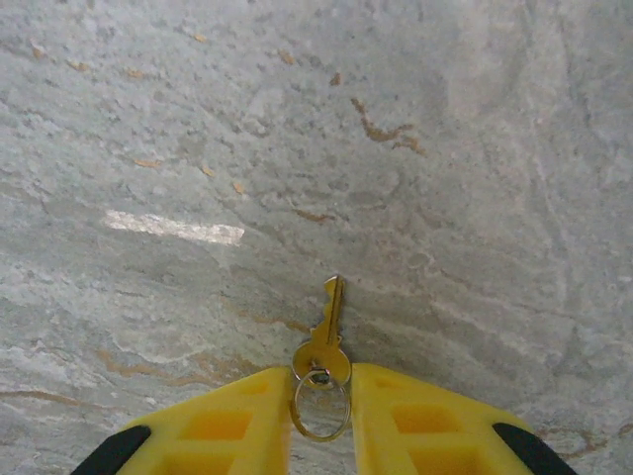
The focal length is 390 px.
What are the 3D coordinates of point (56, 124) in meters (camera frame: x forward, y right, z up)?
(0.076, -0.052, 0.023)

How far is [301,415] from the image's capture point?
0.327ft

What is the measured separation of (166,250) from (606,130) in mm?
88

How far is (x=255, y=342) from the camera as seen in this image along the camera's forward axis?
0.303 ft

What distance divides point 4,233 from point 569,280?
0.124 m

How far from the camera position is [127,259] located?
0.285 feet

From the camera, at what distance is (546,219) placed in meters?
0.074

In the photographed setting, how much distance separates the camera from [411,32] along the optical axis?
64mm

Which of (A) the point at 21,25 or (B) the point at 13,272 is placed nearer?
(A) the point at 21,25

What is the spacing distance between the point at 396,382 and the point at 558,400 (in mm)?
43

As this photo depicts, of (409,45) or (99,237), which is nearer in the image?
(409,45)

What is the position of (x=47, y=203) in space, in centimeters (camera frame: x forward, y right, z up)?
(8.3, -5.9, 0.8)

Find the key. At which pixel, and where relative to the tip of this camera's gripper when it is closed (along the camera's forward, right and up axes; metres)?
[325,328], offset (-0.006, 0.001, 0.015)

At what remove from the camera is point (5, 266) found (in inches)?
3.58

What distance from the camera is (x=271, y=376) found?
0.083m

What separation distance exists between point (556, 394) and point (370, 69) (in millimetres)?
84

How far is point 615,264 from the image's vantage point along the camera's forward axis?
7.6 centimetres
